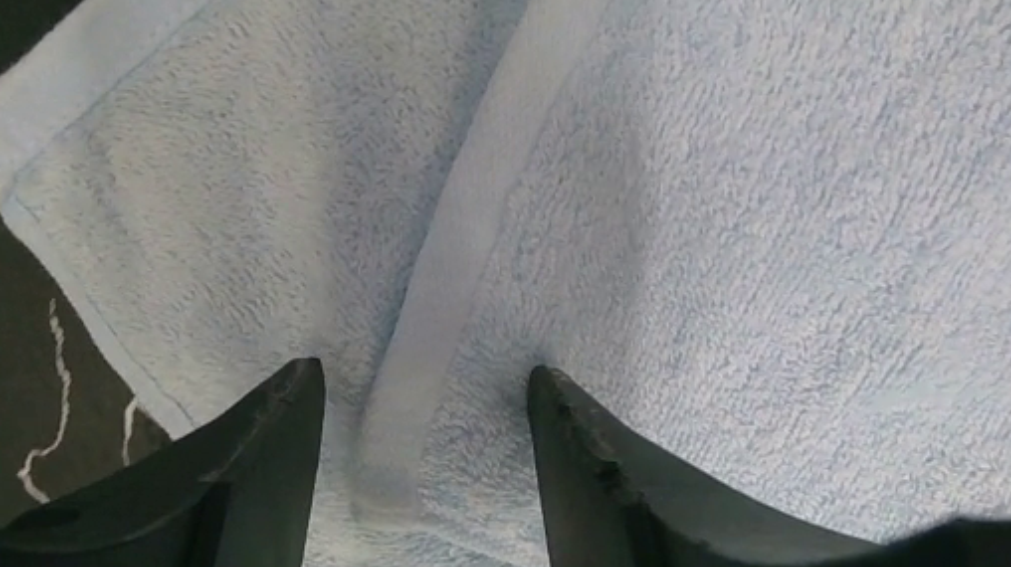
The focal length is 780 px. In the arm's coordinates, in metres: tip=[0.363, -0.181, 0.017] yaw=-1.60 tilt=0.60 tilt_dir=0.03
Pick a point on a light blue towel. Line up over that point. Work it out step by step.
Light blue towel: pixel (739, 94)
Spot straight below the gripper: (424, 390)
Gap right in the image: about 0.052 m
Gap up in the image: about 0.056 m
Image right, in the arm's axes = (cos(yaw), sin(yaw)) = (cos(-1.60), sin(-1.60)) = (-0.029, -1.000)
Image up, in the arm's axes = (-sin(yaw), cos(yaw)) = (1.000, -0.029)
Move = gap right * image right + gap up * image up = 0.052 * (-0.029, -1.000) + 0.056 * (1.000, -0.029) = (0.054, -0.054) m
Goal = tip + move = (0.363, -0.181) + (0.054, -0.054) = (0.417, -0.235) m
Length of the move = sqrt(0.054^2 + (-0.054)^2) = 0.076 m
Lined up before moving (within 0.02 m)? 0.076 >= 0.02, so no
